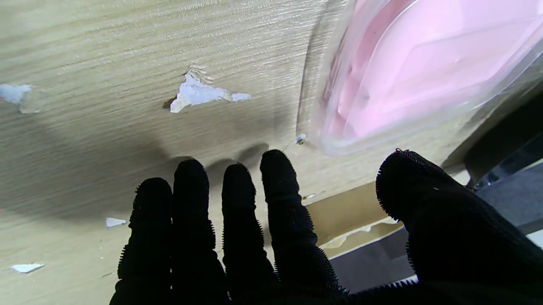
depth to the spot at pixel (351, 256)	53.1 centimeters
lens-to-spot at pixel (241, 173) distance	12.2 centimeters
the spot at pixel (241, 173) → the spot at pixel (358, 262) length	51.7 centimeters
